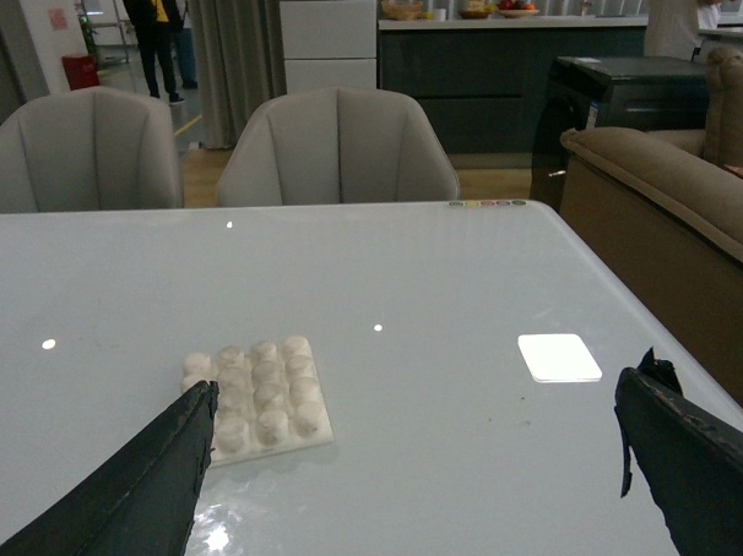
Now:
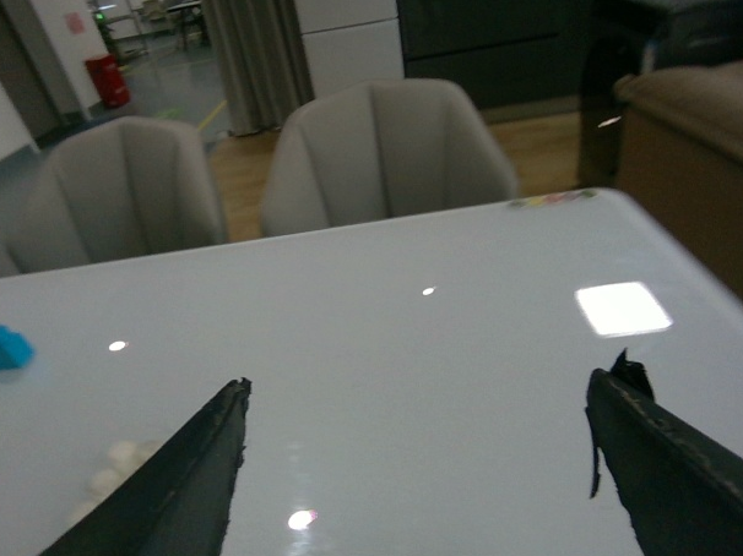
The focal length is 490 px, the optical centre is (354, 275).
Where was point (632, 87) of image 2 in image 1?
[575, 139]
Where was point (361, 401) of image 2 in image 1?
[288, 336]
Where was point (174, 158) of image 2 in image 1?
[142, 129]
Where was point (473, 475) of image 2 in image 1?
[382, 396]
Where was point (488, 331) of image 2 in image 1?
[415, 293]
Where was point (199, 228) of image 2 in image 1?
[156, 196]
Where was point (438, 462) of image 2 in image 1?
[351, 384]
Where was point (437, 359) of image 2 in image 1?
[364, 310]
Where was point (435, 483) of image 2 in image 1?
[346, 399]
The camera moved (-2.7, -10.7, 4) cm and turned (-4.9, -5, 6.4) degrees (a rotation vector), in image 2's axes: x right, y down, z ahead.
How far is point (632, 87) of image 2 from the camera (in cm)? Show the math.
Same point in image 1: (575, 139)
Lens distortion: small
With the camera's turn undone = (575, 139) rotated by (4.9, 5, -6.4) degrees = (616, 57)
Disparity in y = 57 - 87 = -30 px
Pixels from centre = 57 - 275 = -218 px
Depth = (focal length * move down - pixels from centre * move ahead) / disparity = (490 * (-10.7) - (-218) * 4) / (-30) = (-5243 - (-872)) / (-30) = -4371 / (-30) = 145.7 cm
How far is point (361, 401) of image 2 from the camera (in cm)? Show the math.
Same point in image 1: (288, 336)
Lens distortion: small
With the camera's turn undone = (288, 336) rotated by (4.9, 5, -6.4) degrees = (336, 298)
Disparity in y = 298 - 401 = -103 px
Pixels from centre = 298 - 275 = 23 px
Depth = (focal length * move down - pixels from centre * move ahead) / disparity = (490 * (-10.7) - 23 * 4) / (-103) = (-5243 - 92) / (-103) = -5335 / (-103) = 51.8 cm
